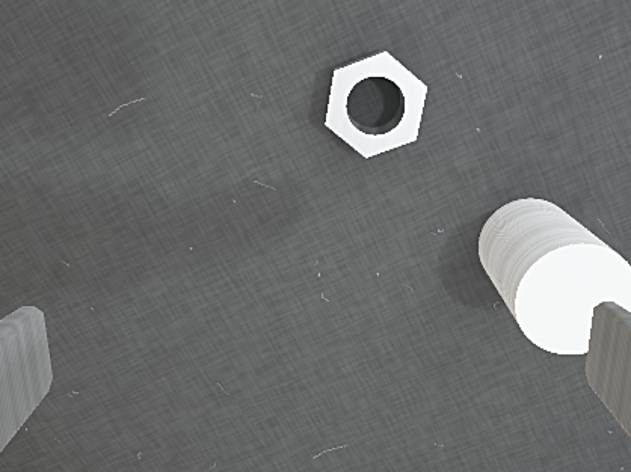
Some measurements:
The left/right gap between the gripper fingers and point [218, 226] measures 5.0cm to the left.
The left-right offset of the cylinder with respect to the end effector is 8.6cm to the right.
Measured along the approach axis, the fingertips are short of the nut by 13.9cm.
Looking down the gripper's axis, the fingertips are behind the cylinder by 9.9cm.
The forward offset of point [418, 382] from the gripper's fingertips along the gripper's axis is 15.8cm.
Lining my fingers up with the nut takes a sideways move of 2.7cm to the right.
